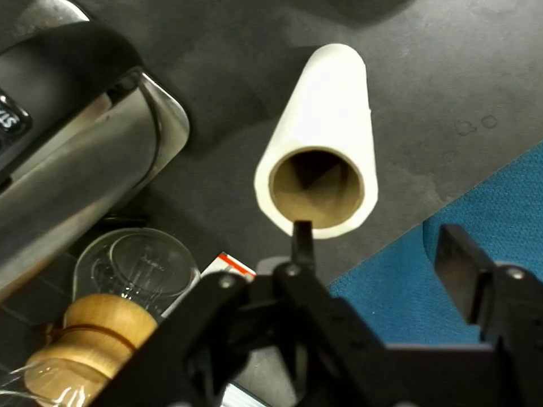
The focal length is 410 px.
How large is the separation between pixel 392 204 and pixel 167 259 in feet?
0.839

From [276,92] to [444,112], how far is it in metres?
0.147

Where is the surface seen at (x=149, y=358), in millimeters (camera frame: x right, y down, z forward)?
(-26, 33, 89)

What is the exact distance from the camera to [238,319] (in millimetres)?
111

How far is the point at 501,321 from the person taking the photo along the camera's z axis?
95mm

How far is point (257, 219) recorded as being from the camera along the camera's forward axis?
0.441 metres

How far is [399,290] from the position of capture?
3.118 ft

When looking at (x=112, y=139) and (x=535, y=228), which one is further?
(x=535, y=228)

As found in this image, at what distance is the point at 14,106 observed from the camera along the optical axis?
19.0 centimetres

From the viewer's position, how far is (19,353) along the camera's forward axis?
1.404 ft

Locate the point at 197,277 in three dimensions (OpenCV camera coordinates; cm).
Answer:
(-8.3, 8.4, 47.7)

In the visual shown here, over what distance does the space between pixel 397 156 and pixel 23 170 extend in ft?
0.945

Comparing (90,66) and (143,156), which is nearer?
(90,66)

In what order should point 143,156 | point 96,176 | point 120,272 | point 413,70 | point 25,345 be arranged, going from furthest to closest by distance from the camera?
point 120,272, point 25,345, point 143,156, point 413,70, point 96,176

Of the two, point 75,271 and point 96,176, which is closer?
point 96,176

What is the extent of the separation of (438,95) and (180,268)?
12.82 inches

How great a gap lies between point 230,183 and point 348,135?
26.3cm

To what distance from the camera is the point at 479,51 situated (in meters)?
0.319

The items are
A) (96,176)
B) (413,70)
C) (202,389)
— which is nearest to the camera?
(202,389)

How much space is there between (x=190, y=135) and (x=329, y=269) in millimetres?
206

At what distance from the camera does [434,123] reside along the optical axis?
1.162 feet

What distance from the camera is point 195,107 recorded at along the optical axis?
1.272ft

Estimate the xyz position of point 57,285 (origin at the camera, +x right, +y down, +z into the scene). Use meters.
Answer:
(-0.236, 0.091, 0.479)
